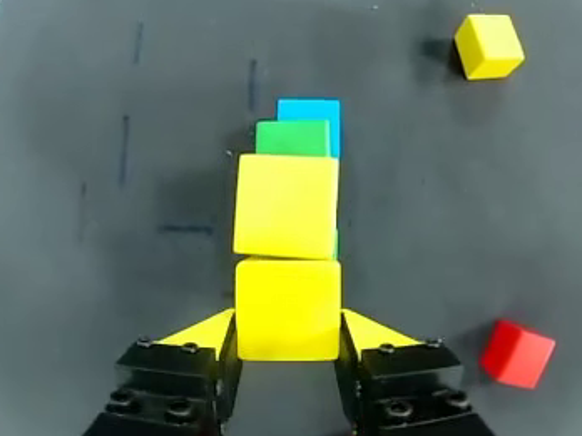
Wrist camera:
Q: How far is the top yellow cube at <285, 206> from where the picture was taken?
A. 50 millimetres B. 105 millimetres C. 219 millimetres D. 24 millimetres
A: B.
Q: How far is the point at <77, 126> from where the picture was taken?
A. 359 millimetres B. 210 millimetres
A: B.
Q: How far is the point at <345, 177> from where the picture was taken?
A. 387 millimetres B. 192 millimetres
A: B.
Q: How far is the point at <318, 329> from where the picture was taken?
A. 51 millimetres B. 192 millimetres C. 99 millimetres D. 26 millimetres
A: C.
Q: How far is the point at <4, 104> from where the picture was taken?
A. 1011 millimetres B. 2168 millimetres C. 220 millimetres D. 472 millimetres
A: C.
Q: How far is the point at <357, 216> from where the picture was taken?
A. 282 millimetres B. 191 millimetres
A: B.
